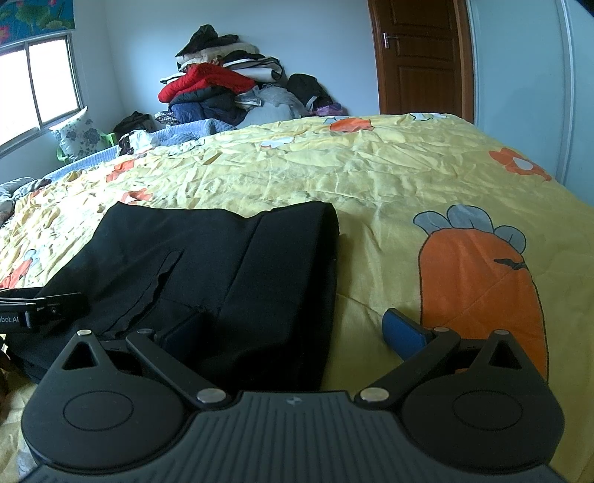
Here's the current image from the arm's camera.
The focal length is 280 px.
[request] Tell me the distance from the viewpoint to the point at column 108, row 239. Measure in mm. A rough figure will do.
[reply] Around 244 mm.
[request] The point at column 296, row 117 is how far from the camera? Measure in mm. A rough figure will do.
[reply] Roughly 1861 mm.
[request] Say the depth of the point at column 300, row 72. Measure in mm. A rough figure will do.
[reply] Approximately 2055 mm.
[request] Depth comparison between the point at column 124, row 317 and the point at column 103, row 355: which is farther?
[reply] The point at column 124, row 317.
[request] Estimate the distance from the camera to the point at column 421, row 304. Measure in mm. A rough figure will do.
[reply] Roughly 149 mm.
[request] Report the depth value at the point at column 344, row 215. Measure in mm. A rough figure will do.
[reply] The camera is 233 mm from the point at column 344, row 215.
